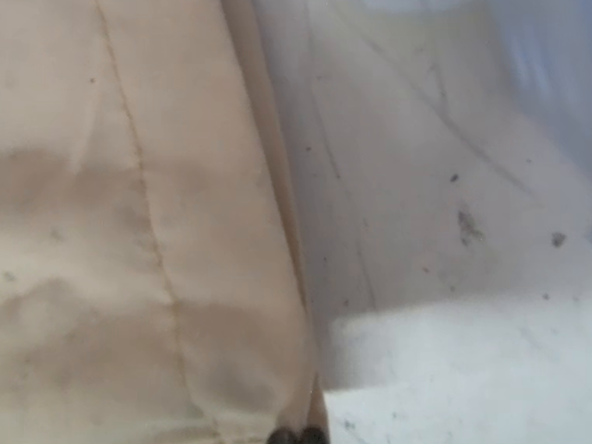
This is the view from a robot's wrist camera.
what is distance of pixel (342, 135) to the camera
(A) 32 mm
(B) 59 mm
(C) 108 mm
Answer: (C) 108 mm
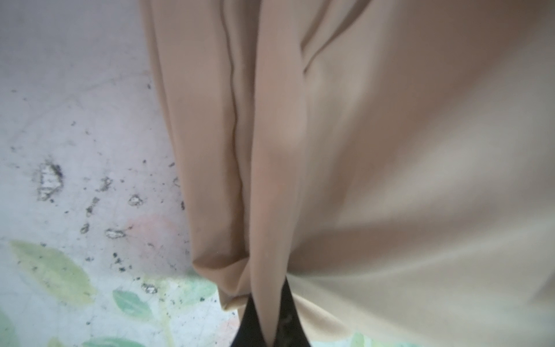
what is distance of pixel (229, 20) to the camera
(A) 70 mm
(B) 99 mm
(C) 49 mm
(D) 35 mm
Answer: (A) 70 mm
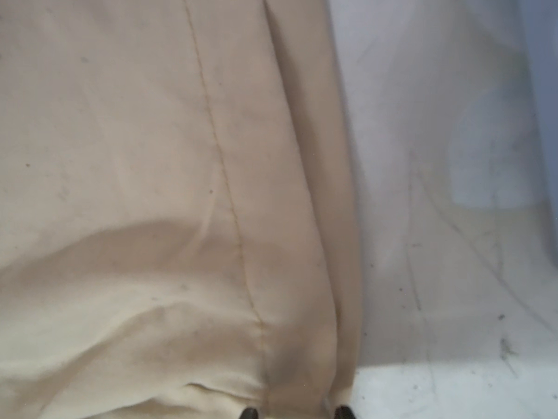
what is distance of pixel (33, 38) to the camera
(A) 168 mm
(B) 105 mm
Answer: (B) 105 mm
